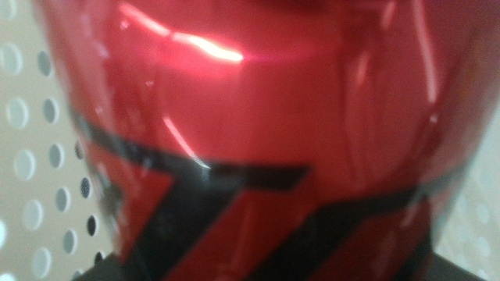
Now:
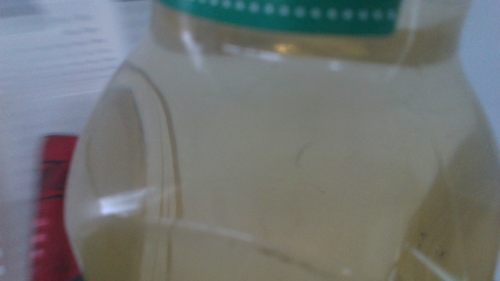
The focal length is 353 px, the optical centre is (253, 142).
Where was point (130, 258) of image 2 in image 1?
on the gripper
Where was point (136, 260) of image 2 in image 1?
on the gripper
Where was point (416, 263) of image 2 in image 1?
on the gripper
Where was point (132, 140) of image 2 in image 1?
out of view
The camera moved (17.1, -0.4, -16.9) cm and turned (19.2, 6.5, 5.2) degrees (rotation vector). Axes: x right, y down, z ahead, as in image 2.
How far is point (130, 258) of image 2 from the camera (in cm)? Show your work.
In image 1: it moves with the camera, so can't triangulate
Depth by eye ≈ 8.4 cm
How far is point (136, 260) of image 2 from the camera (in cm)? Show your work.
In image 1: it moves with the camera, so can't triangulate
Depth by eye ≈ 8.4 cm
